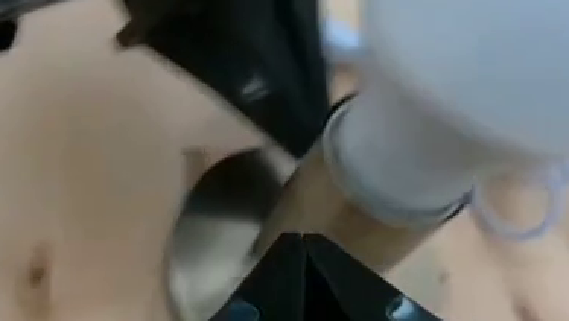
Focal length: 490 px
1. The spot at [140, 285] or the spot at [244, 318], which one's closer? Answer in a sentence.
It looks like the spot at [244, 318] is nearer.
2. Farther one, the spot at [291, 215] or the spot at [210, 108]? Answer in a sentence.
That's the spot at [210, 108].
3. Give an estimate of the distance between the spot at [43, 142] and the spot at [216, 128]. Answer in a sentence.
The distance is about 6.8cm.
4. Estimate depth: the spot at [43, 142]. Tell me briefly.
Estimated at 17.7cm.
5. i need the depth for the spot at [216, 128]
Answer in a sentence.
Its depth is about 20.5cm.
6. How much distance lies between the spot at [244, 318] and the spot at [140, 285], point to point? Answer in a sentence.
The distance is about 10.5cm.
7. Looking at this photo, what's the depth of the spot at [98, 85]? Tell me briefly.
19.9cm.
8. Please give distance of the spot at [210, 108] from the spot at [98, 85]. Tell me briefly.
Around 4.8cm.
